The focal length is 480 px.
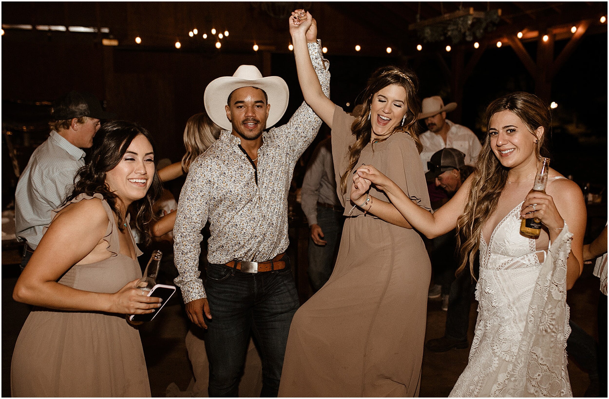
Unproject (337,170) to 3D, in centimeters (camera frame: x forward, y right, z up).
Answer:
(243, 16, 15)

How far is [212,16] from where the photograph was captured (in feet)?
34.4

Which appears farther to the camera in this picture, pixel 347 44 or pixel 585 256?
pixel 347 44

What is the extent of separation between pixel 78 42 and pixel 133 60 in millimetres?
1099

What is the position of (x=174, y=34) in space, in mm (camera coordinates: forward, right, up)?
(10297, -2774, 3523)

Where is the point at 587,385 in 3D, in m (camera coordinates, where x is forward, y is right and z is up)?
(3.29, 1.93, -1.27)

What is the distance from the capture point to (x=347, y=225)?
7.57ft

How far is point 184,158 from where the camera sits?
3.05 m

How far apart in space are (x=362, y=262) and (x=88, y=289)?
45.0 inches

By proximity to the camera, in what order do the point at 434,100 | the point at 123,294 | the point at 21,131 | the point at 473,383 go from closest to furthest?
1. the point at 123,294
2. the point at 473,383
3. the point at 434,100
4. the point at 21,131

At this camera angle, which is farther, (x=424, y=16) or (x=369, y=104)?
(x=424, y=16)

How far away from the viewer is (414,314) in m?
2.19

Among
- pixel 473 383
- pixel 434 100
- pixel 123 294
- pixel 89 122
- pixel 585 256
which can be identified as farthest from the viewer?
pixel 434 100

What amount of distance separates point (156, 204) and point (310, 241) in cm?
183

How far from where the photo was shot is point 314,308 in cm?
225

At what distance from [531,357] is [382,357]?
0.62 m

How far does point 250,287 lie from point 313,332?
42cm

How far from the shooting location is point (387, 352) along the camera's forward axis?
2170 mm

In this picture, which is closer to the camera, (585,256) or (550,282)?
(550,282)

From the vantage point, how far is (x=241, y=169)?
7.82 ft

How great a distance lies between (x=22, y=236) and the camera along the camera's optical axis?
330 cm

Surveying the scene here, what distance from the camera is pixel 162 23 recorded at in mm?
10211

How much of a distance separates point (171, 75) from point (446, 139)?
699 cm
